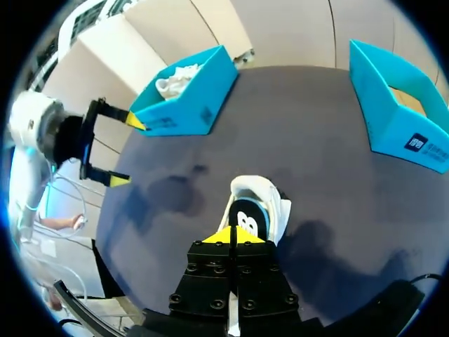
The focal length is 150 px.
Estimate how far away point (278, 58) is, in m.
1.089
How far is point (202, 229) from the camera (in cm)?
29.1
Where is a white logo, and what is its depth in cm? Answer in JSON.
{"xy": [247, 222], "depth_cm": 17.8}
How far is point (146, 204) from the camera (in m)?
0.388
